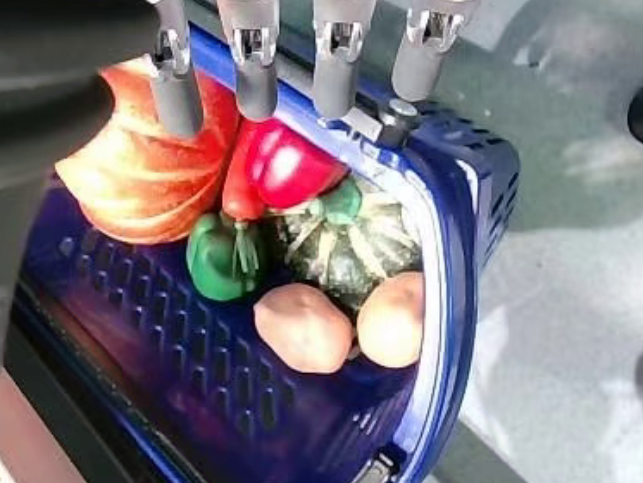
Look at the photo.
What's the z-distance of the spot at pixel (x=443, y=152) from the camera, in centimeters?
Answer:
In camera coordinates, the spot at pixel (x=443, y=152) has a depth of 23.6 centimeters.
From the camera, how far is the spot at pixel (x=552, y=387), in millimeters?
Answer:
From the viewpoint of this photo, the spot at pixel (x=552, y=387) is 617 millimeters away.
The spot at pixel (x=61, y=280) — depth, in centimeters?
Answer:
In this image, the depth of the spot at pixel (x=61, y=280) is roughly 49.2 centimeters.
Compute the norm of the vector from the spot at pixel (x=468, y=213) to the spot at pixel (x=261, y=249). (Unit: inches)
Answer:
The actual distance between the spot at pixel (x=468, y=213) and the spot at pixel (x=261, y=249) is close to 11.1 inches.
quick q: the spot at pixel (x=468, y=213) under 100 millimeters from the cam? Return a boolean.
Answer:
false
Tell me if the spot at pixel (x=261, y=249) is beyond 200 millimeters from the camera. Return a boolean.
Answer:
true
